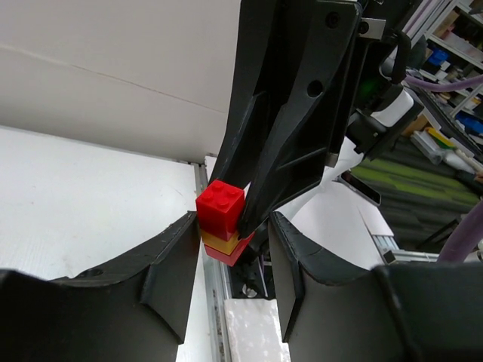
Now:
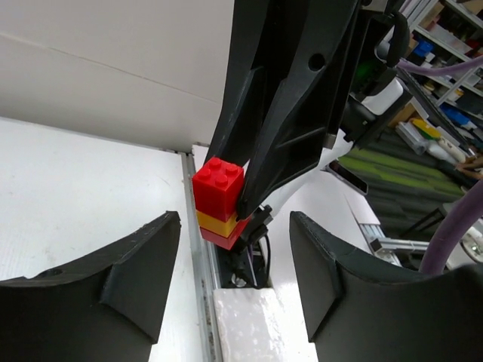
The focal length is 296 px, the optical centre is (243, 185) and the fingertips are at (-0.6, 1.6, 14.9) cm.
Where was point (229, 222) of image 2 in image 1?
[231, 241]
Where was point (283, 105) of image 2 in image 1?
[283, 129]
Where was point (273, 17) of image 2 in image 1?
[277, 45]
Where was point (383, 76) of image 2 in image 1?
[388, 93]
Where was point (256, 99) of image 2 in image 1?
[262, 120]
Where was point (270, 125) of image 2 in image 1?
[271, 148]
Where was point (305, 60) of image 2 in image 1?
[304, 87]
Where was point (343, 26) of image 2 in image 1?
[340, 54]
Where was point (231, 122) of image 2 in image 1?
[234, 145]
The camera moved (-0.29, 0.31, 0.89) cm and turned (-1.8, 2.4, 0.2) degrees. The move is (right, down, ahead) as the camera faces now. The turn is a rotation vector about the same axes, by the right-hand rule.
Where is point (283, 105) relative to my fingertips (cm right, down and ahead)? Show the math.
Match in image 1: (283, 129)
Lens distortion: too large to triangulate
Depth: about 13.7 cm
Right of the camera = (x - centre x) * depth / focal length = (283 - 243) * 13.7 / 296 = 1.9 cm
Down from the camera = (y - centre y) * depth / focal length = (105 - 185) * 13.7 / 296 = -3.7 cm
Offset = (right, down, depth) - fingertips = (1.9, -3.7, 13.7) - (-0.6, 1.6, 14.9) = (2.5, -5.3, -1.2) cm
Between the fingers? no
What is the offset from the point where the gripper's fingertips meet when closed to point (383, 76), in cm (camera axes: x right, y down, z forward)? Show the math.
Match in image 1: (388, 93)
Lens distortion: small
Corrected for the turn = (388, 93) rotated by (1.8, -2.4, -0.2) degrees = (374, 84)
Parallax in x = 374 - 383 = -9 px, too small to triangulate
Depth: about 26.6 cm
Right of the camera: about 12.7 cm
Down from the camera: about -9.9 cm
Offset = (right, down, depth) - fingertips = (12.7, -9.9, 26.6) - (-0.6, 1.6, 14.9) = (13.3, -11.5, 11.7) cm
Between the fingers? no
